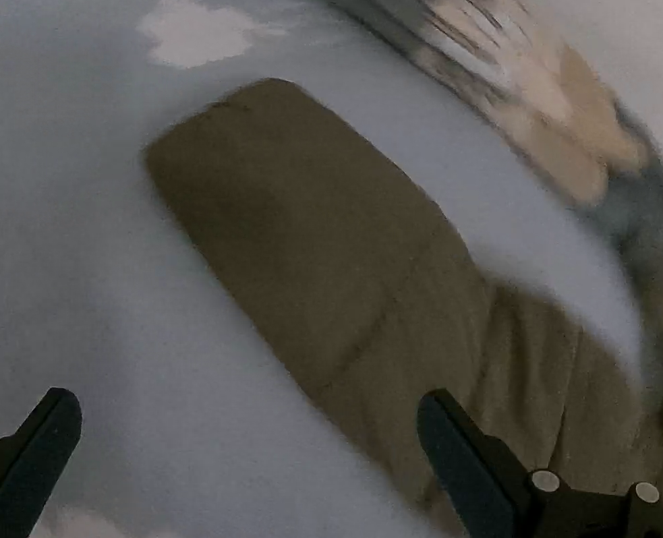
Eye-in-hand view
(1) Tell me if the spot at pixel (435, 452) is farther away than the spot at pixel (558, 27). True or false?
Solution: false
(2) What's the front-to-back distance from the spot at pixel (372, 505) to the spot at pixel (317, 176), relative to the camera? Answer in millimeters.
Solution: ~49 millimeters
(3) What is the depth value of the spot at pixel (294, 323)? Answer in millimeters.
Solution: ~176 millimeters
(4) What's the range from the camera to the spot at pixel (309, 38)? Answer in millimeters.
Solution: ~327 millimeters
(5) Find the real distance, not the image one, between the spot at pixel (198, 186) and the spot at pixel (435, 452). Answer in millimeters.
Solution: ~150 millimeters
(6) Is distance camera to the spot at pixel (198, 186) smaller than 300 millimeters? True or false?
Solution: true
